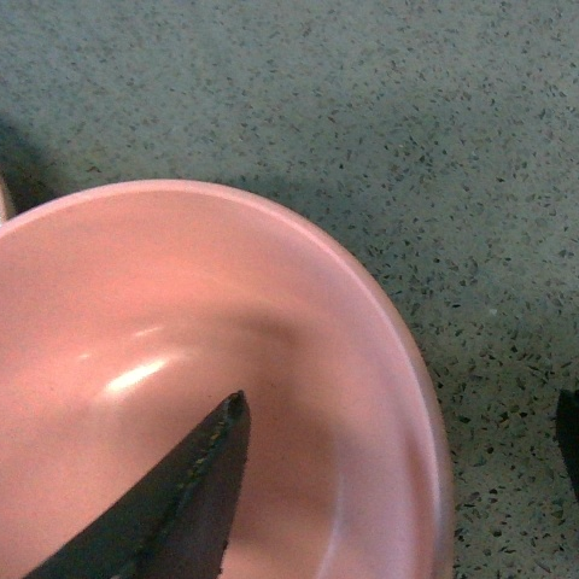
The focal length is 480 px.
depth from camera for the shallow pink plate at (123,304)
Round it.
14 cm
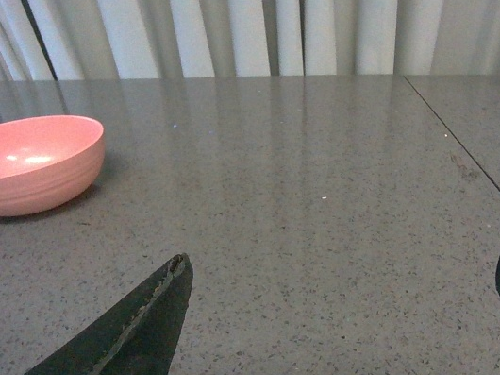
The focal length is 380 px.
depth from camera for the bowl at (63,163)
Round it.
29 cm
